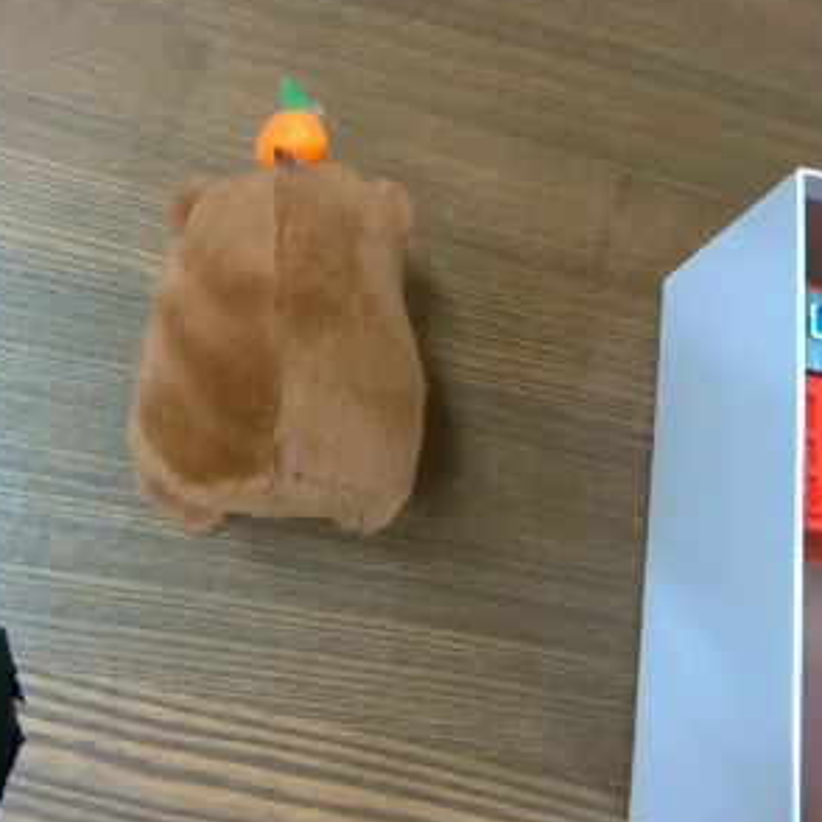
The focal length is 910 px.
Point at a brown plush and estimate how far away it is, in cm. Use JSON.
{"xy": [280, 390], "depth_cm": 21.9}
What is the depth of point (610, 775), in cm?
29.0
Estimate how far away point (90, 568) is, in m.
0.274
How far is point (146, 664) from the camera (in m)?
0.269
